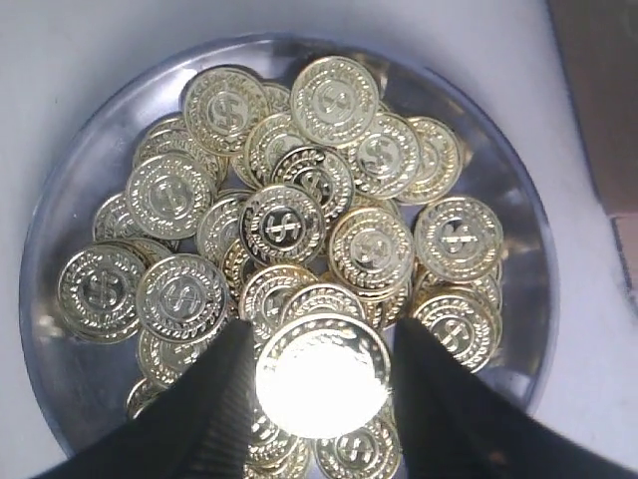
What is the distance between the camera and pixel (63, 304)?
~18.7 centimetres

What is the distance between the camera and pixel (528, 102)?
~20.1 centimetres

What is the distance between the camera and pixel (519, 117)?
~20.1 centimetres

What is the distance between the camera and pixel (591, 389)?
~20.3 centimetres

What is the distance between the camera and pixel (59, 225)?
~19.0 centimetres

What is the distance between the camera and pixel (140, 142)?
~19.3 centimetres

